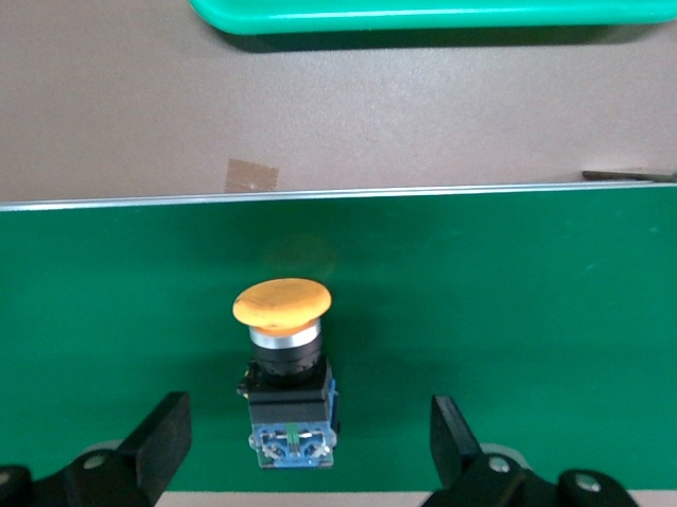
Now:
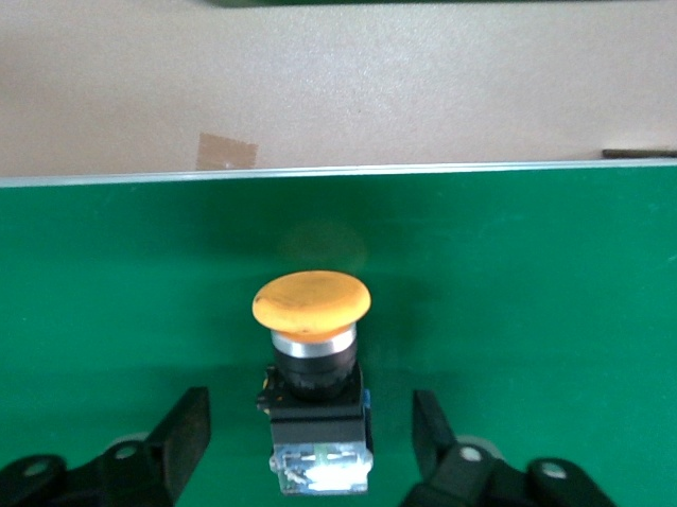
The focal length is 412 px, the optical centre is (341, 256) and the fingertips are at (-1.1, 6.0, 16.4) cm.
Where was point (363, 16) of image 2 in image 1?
[371, 59]
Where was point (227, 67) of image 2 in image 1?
[253, 102]
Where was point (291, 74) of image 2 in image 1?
[308, 108]
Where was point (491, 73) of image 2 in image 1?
[483, 106]
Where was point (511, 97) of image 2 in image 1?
[501, 126]
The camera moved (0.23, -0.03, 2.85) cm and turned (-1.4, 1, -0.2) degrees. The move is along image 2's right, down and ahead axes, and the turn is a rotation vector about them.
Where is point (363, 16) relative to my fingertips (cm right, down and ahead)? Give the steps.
Same point in image 1: (371, 59)
Lens distortion: small
Corrected for the turn = (371, 59) rotated by (1.4, -1, 0.2) degrees = (365, 47)
Shift in y = 47 − 16 = 31 px
Pixels from centre = 47 − 256 = -209 px
Depth = (focal length × move down − pixels from centre × move ahead) ÷ shift = (412 × (-0.03) − (-209) × 2.85) ÷ 31 = (-12.36 − (-595.65)) ÷ 31 = 583.29 ÷ 31 = 18.8 cm
Right of the camera = (x − centre x) × depth ÷ focal length = (363 − 341) × 18.8 ÷ 412 = 1.0 cm
Down from the camera = (y − centre y) × depth ÷ focal length = (16 − 256) × 18.8 ÷ 412 = -11.0 cm
Offset = (right, down, depth) − fingertips = (1.0, -11.0, 18.8) − (-1.1, 6.0, 16.4) = (2.1, -17.0, 2.4) cm
Would closing now pinch that exact spot? no
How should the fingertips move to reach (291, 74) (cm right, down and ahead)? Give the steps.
Same point in image 1: (308, 108)
Lens distortion: small
Corrected for the turn = (308, 108) rotated by (1.4, -1, 0.2) degrees = (301, 96)
Shift in y = 96 − 74 = 22 px
Pixels from centre = 96 − 256 = -160 px
Depth = (focal length × move down − pixels from centre × move ahead) ÷ shift = (412 × (-0.03) − (-160) × 2.85) ÷ 22 = (-12.36 − (-456)) ÷ 22 = 443.64 ÷ 22 = 20.2 cm
Right of the camera = (x − centre x) × depth ÷ focal length = (291 − 341) × 20.2 ÷ 412 = -2.5 cm
Down from the camera = (y − centre y) × depth ÷ focal length = (74 − 256) × 20.2 ÷ 412 = -8.9 cm
Offset = (right, down, depth) − fingertips = (-2.5, -8.9, 20.2) − (-1.1, 6.0, 16.4) = (-1.4, -14.9, 3.8) cm
Would closing now pinch that exact spot? no
